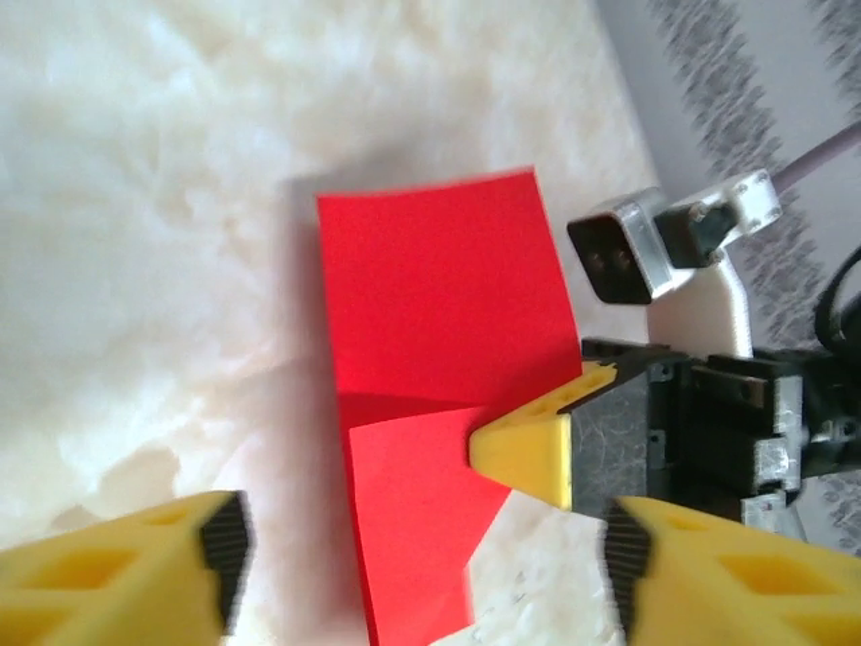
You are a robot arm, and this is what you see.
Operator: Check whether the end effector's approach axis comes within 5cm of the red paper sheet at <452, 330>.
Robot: yes
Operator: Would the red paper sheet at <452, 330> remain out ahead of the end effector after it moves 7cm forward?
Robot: yes
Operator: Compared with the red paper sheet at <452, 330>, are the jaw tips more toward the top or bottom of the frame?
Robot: bottom
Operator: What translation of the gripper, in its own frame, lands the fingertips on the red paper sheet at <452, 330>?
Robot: 1.1cm right, then 2.1cm down, then 11.9cm forward
